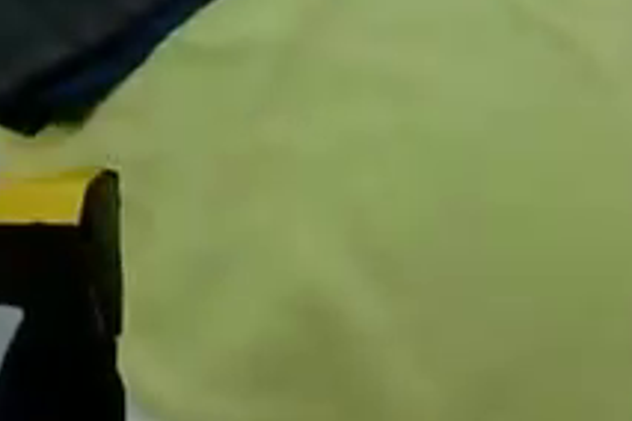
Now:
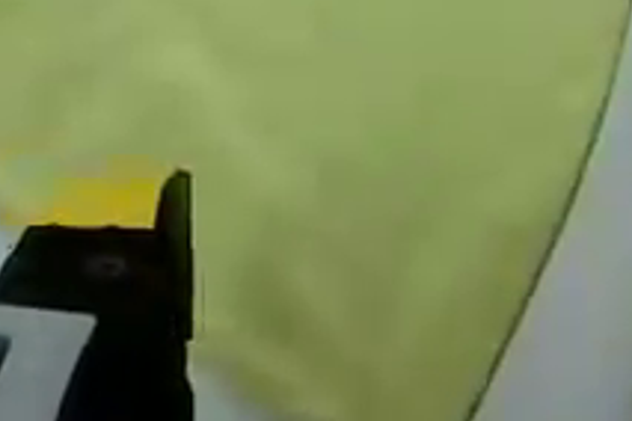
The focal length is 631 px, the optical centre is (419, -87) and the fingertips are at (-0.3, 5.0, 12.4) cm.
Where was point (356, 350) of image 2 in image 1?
out of view
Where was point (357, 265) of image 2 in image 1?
out of view
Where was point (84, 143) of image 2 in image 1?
[229, 335]
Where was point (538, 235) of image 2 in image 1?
out of view
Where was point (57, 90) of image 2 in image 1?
[195, 278]
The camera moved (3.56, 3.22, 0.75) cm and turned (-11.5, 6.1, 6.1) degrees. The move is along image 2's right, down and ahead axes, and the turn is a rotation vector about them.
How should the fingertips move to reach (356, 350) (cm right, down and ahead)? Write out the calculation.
In image 1: out of view, so can't triangulate
Depth by eye ≈ 12.3 cm
Right of the camera ≈ -1.5 cm
Down from the camera ≈ 10.4 cm
From the fingertips = (right, down, depth) − fingertips = (-1.5, 10.4, 12.3) − (-0.3, 5.0, 12.4) = (-1.2, 5.4, -0.1) cm
Is that point where the fingertips would close? no
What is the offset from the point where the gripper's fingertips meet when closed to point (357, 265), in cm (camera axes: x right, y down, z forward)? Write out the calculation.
In image 1: out of view, so can't triangulate
Depth by eye ≈ 14.0 cm
Right of the camera ≈ -1.5 cm
Down from the camera ≈ 8.8 cm
From the fingertips = (right, down, depth) − fingertips = (-1.5, 8.8, 14.0) − (-0.3, 5.0, 12.4) = (-1.2, 3.8, 1.6) cm
Is that point where the fingertips would close? no
